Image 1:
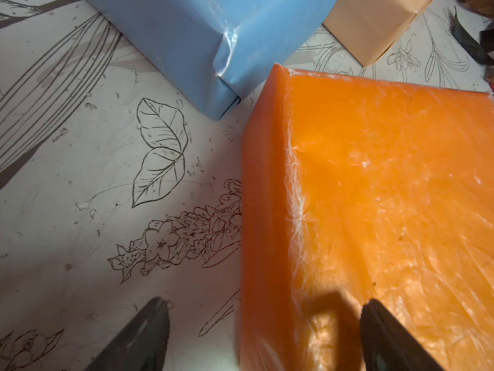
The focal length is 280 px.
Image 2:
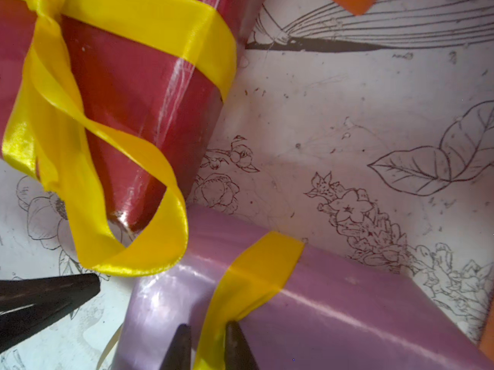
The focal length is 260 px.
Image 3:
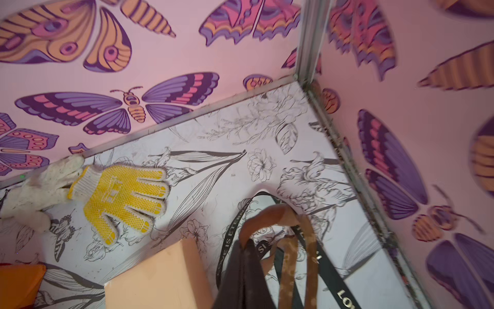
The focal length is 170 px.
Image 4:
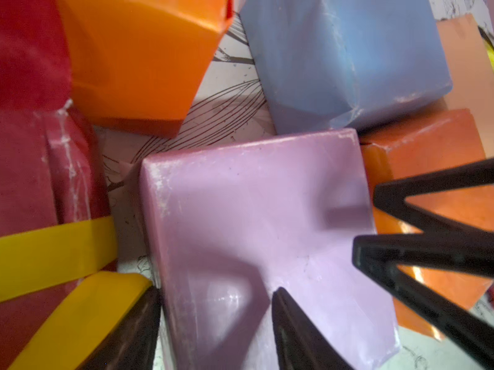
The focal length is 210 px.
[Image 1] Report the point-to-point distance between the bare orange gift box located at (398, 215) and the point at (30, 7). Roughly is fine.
24 centimetres.
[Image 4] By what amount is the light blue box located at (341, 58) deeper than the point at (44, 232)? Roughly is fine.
8 centimetres.
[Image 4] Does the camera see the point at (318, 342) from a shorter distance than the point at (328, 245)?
Yep.
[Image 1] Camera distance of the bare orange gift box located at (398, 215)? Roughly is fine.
11 centimetres.
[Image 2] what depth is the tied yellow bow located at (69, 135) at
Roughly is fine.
8 centimetres.
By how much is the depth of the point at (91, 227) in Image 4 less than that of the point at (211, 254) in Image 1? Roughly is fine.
10 centimetres.
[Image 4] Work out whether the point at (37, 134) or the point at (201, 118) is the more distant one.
The point at (201, 118).
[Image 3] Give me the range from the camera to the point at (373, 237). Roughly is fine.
27 centimetres.
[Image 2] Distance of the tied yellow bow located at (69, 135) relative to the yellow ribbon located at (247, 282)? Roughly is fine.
8 centimetres.
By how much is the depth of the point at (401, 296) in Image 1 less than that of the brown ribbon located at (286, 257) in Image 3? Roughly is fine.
17 centimetres.
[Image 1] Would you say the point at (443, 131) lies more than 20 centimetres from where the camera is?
Nope.
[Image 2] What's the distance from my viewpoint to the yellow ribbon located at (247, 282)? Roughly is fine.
9 centimetres.
